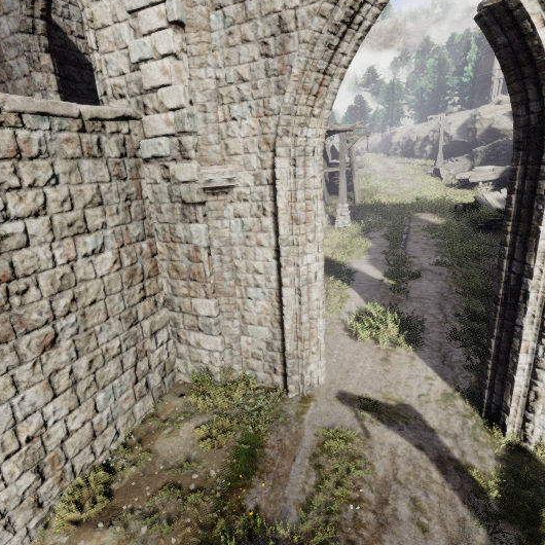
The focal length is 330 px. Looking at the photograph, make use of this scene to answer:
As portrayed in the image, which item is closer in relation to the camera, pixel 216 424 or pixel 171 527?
pixel 171 527

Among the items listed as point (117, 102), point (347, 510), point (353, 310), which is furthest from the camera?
point (353, 310)

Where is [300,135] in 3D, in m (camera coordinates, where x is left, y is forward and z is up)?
(-0.47, 5.60, 2.35)

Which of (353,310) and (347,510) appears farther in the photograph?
(353,310)

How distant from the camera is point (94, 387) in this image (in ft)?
19.5

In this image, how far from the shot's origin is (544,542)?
15.1 ft

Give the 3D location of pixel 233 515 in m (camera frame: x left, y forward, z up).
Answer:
(0.60, 5.09, -3.71)

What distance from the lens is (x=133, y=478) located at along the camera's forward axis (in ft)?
19.5

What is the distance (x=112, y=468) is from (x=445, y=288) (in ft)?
33.2

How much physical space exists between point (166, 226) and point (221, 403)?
3998 mm

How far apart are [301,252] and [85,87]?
895cm

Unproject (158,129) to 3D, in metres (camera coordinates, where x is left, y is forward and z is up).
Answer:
(2.19, 6.15, 2.75)

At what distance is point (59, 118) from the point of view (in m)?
4.97

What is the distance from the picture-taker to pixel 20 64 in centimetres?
711

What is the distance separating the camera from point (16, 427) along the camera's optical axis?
477 cm

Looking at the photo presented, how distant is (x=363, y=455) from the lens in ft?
19.3

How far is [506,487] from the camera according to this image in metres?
5.16

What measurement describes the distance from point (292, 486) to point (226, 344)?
309cm

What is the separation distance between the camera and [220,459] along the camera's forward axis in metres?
6.16

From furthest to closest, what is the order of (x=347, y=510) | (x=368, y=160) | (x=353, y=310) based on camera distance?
(x=368, y=160), (x=353, y=310), (x=347, y=510)

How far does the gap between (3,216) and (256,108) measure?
170 inches

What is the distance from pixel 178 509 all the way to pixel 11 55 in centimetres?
1002
